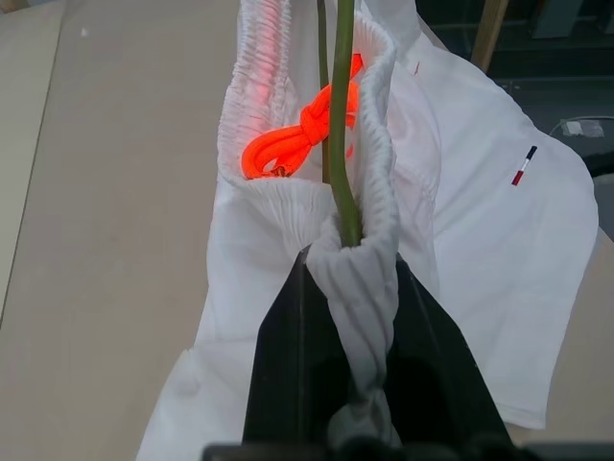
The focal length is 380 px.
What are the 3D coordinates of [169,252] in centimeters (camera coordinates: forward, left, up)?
(24.9, 8.8, -1.2)

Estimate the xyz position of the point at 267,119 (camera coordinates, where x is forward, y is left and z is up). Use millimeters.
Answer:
(128, 12, 39)

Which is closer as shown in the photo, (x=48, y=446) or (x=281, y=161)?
(x=281, y=161)

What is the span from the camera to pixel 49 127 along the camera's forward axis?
1.227 feet

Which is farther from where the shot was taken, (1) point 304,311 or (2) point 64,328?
(2) point 64,328

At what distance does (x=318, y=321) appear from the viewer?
0.060 m

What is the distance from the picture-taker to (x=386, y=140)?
7.3 centimetres

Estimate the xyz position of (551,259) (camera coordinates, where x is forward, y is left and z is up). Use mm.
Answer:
(211, -139, -14)

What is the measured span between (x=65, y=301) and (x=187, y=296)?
0.271 feet

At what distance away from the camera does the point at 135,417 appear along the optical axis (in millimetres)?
197

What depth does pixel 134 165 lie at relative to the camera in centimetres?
31.9

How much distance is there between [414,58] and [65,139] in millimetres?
332

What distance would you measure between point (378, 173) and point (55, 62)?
1.701 feet

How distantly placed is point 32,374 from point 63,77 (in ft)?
1.145

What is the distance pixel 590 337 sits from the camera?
18.7 cm

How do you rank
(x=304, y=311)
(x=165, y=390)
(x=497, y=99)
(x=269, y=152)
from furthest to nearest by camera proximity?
(x=497, y=99) > (x=165, y=390) > (x=269, y=152) > (x=304, y=311)

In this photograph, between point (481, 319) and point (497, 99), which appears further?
point (497, 99)

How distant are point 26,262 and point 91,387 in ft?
0.403

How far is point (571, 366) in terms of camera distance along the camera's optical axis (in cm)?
18.2

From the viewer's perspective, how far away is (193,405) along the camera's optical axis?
0.171 meters

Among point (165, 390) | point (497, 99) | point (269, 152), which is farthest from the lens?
point (497, 99)

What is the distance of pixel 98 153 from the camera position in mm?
339

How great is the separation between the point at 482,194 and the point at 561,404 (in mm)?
124
